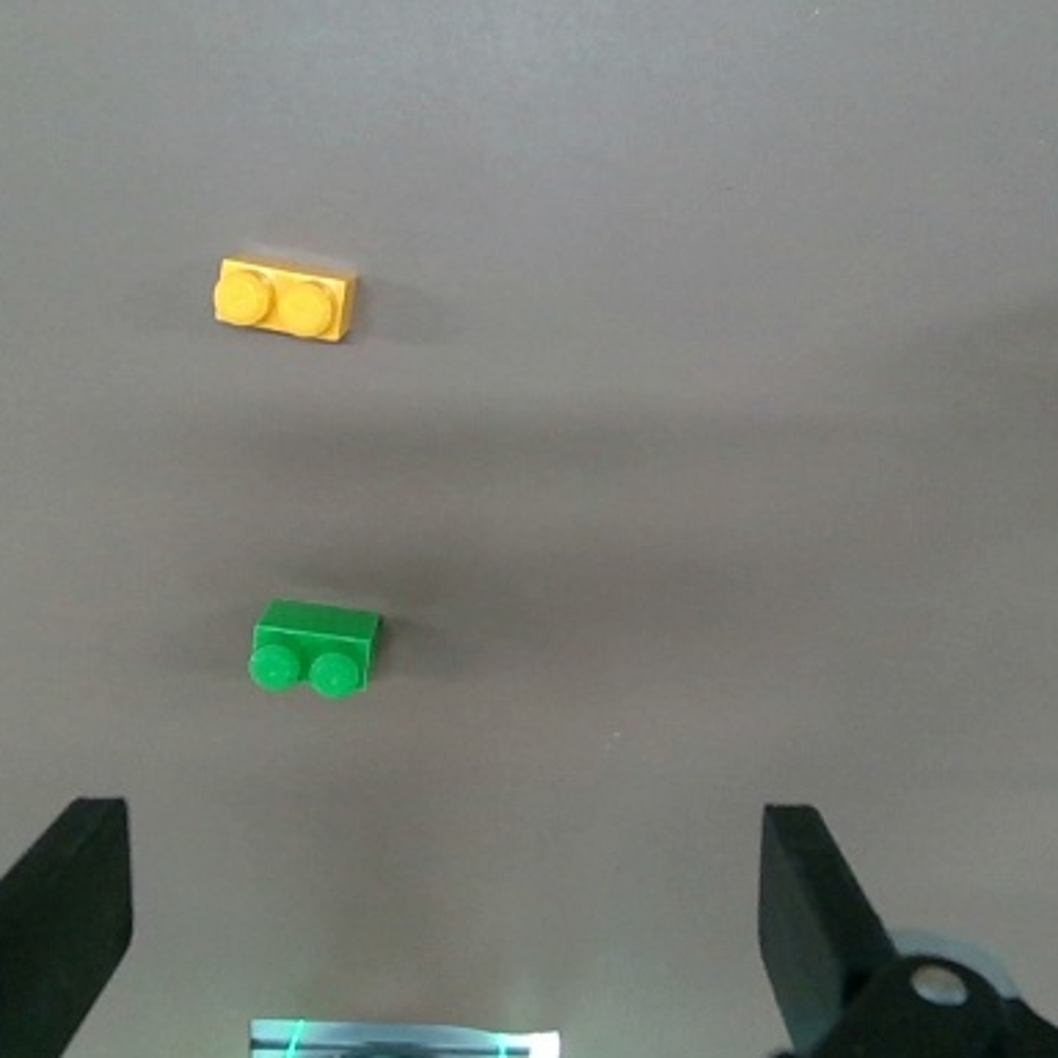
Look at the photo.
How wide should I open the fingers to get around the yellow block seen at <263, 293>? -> 3.3 centimeters
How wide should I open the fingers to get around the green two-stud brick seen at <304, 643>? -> 6.3 centimeters
